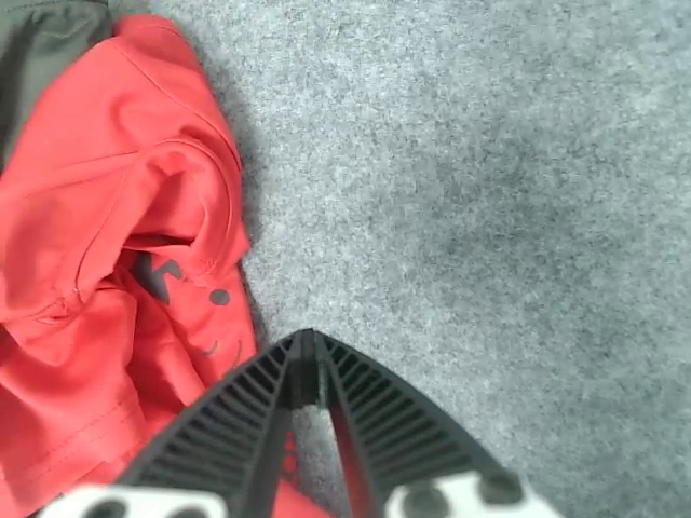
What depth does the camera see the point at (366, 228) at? Approx. 238 mm
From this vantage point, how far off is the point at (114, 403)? Approx. 195 mm
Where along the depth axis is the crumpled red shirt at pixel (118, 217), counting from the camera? Approx. 198 mm
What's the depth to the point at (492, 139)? Approx. 230 mm
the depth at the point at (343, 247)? Approx. 239 mm
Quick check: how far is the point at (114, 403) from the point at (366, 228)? Approx. 132 mm
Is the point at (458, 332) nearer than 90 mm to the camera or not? No
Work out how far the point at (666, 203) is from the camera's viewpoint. Approx. 214 mm
